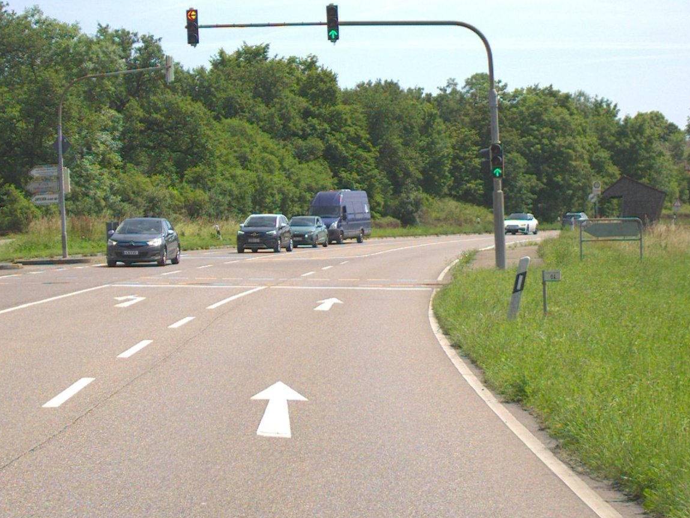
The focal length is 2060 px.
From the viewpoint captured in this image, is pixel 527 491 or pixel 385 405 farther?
pixel 385 405

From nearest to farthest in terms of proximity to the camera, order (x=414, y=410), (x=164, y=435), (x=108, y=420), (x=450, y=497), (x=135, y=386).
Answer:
(x=450, y=497), (x=164, y=435), (x=108, y=420), (x=414, y=410), (x=135, y=386)

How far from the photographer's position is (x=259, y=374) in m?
20.1

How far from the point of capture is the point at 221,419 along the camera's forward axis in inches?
618

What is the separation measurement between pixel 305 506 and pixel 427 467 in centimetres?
210

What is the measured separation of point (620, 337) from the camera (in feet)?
70.8

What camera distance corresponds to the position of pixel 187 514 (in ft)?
35.0

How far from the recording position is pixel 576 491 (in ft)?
39.2

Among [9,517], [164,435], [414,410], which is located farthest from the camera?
[414,410]

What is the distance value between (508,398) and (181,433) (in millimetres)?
4330

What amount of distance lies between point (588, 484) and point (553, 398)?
4780 millimetres

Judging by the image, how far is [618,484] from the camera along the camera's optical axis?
39.9ft

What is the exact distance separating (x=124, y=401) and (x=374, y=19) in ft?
106

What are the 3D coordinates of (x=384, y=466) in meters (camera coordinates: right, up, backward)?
(0.25, -1.29, -12.92)

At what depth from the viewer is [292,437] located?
1452cm

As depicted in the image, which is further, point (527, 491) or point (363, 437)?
point (363, 437)

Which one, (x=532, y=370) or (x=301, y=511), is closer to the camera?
(x=301, y=511)

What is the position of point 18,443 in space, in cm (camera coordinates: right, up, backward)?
(-219, -123, -1376)

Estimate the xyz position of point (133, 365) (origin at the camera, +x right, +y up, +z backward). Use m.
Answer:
(-2.17, -1.08, -21.06)

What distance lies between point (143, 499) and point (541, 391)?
22.1 ft

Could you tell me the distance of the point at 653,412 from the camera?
1377cm

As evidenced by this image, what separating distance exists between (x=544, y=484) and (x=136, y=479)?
2417mm

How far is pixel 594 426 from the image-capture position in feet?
45.3
